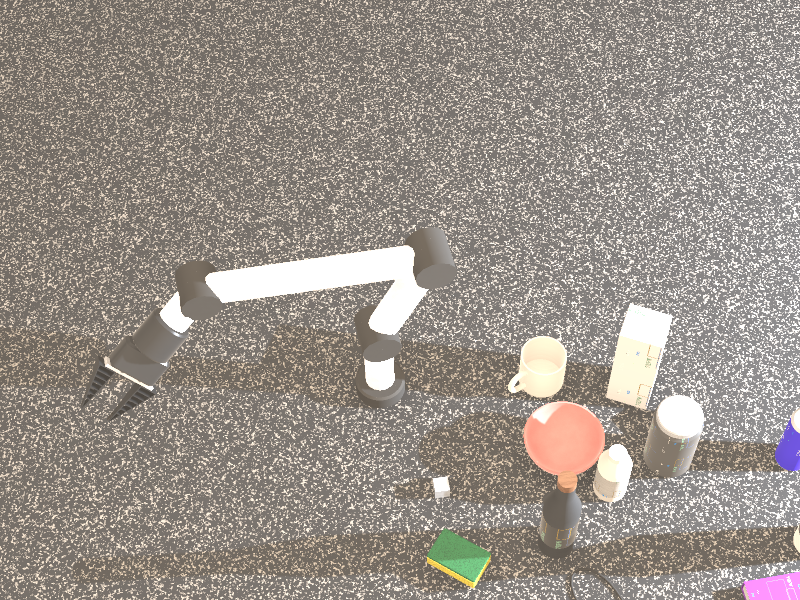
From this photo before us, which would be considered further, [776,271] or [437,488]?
[776,271]

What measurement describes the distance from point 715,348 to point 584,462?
1.134 ft

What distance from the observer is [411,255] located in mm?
2135

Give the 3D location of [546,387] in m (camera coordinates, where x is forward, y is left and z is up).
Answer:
(2.401, -0.256, -0.153)

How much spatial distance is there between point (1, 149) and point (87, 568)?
0.946m

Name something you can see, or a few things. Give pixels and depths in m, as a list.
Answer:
- bottle (560,517): 2.138 m
- mug (540,367): 2.459 m

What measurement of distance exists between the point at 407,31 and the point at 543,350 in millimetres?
858

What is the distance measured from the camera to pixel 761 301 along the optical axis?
2.535 meters

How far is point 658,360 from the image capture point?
227.4 centimetres

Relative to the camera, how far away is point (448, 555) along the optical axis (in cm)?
223.4

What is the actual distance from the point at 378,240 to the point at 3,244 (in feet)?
2.361

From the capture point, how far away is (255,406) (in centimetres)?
242.9

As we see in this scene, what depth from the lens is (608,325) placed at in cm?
251.1

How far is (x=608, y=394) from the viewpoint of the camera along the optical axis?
95.07 inches

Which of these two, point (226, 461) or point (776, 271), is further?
point (776, 271)

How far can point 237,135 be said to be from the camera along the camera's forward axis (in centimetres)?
278.0

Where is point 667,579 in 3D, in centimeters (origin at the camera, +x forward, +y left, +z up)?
(223.6, -43.5, -45.5)

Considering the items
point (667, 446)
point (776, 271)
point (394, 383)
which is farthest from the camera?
point (776, 271)
